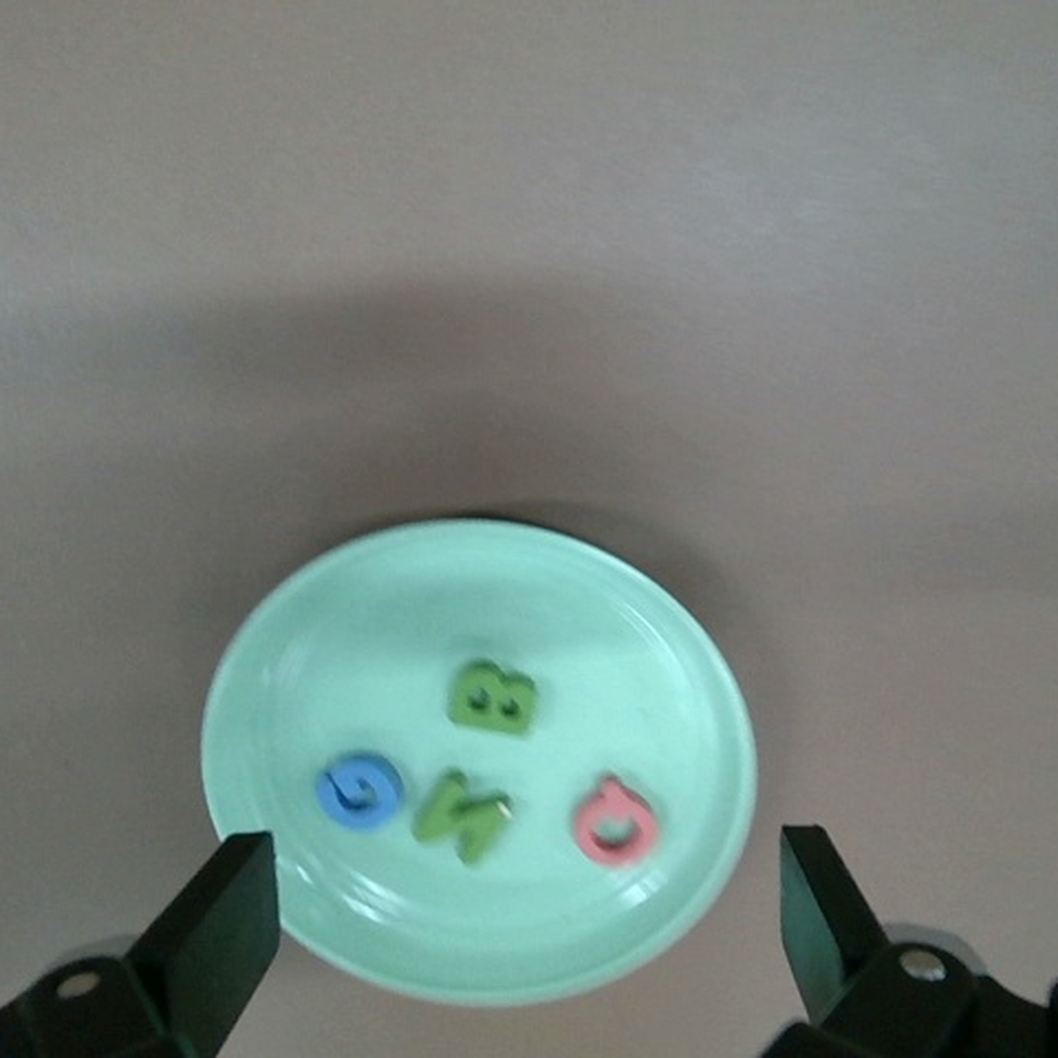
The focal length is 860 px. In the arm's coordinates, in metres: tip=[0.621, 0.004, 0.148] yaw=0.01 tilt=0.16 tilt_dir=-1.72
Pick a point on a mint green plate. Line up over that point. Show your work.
Mint green plate: at (342, 666)
Going straight down, the gripper lands at: (560, 586)
Gap right in the image: about -0.081 m
Gap up in the image: about -0.032 m
Image right, in the arm's axes = (cos(yaw), sin(yaw)) = (cos(0.01), sin(0.01)) = (1.000, 0.010)
Image up, in the arm's axes = (-sin(yaw), cos(yaw)) = (-0.010, 1.000)
Move = gap right * image right + gap up * image up = -0.081 * (1.000, 0.010) + (-0.032) * (-0.010, 1.000) = (-0.081, -0.033) m
Target = tip + move = (0.621, 0.004) + (-0.081, -0.033) = (0.540, -0.029) m
Distance to move = sqrt((-0.081)^2 + (-0.033)^2) = 0.087 m
Lined up to begin with (within 0.02 m)? 0.087 >= 0.02, so no
